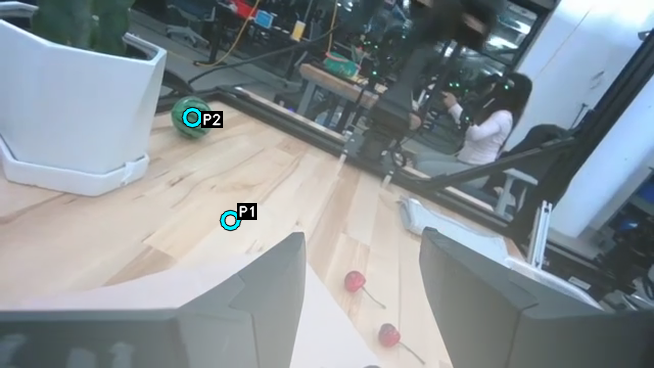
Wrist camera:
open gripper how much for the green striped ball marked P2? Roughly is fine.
60 mm
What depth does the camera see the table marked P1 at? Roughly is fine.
384 mm
